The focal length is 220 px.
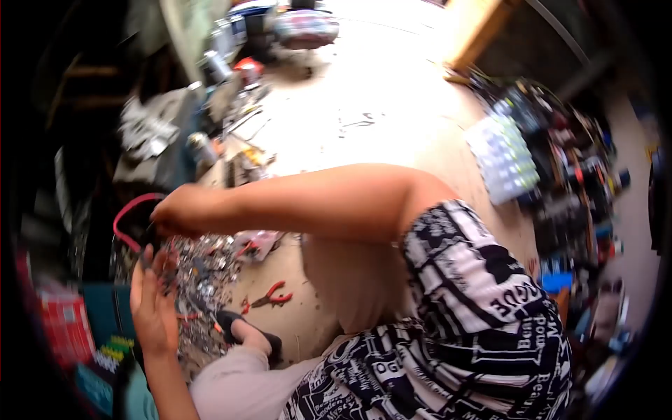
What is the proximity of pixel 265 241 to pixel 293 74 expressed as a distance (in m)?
0.77

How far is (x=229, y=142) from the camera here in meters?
0.73

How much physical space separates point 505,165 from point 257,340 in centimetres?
114.5

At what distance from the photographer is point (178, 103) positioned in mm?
459

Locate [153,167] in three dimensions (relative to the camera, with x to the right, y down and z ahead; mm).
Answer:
(-481, -89, 402)

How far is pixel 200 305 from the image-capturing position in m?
0.56

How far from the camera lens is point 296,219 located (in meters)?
0.21

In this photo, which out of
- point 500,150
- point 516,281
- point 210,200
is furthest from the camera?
point 500,150

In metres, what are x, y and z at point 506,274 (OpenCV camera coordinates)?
(0.122, 0.053, 0.114)

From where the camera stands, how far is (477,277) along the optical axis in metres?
0.12

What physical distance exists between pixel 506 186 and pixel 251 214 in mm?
1023

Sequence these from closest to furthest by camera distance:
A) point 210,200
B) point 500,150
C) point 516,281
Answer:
1. point 516,281
2. point 210,200
3. point 500,150

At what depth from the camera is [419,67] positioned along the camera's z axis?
1067mm

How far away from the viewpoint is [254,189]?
0.674 ft

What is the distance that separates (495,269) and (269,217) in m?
0.21

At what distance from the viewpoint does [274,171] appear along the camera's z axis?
0.74m

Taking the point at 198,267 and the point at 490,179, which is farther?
the point at 490,179

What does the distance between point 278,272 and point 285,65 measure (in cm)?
92.7

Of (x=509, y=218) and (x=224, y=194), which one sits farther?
(x=509, y=218)

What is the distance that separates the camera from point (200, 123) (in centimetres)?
63.8

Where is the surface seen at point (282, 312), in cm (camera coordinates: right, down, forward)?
(-18.3, 36.3, 62.3)

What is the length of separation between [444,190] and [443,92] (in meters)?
1.14

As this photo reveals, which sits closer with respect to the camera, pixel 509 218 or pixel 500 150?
pixel 500 150
